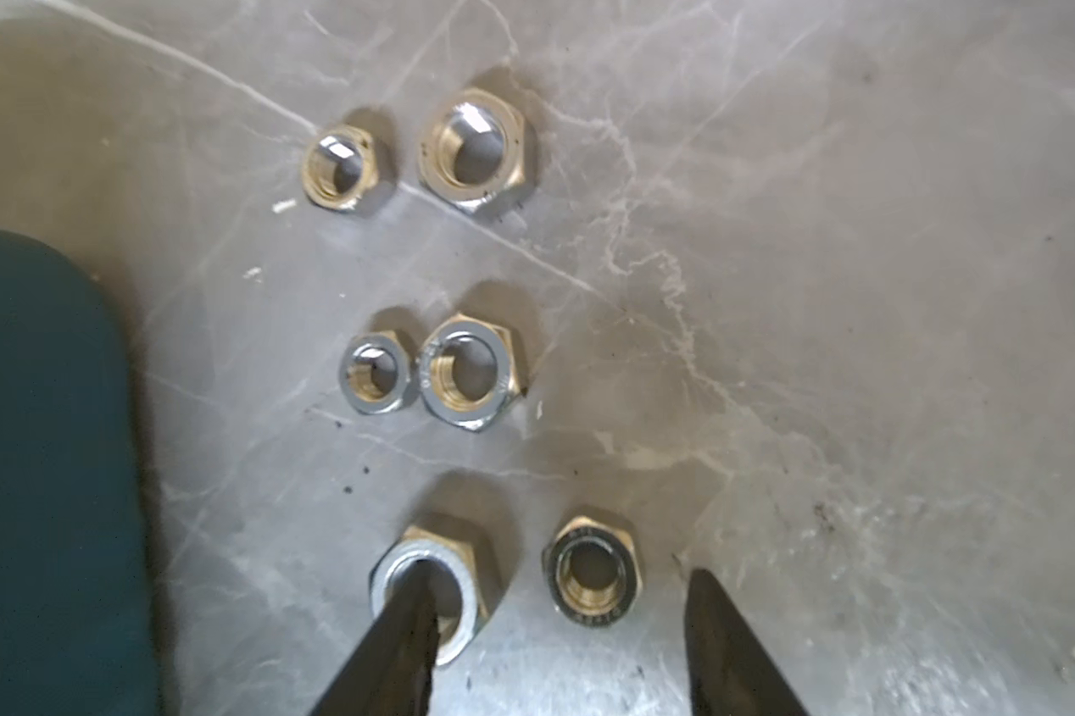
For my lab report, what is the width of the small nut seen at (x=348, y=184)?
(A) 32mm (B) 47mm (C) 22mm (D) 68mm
C
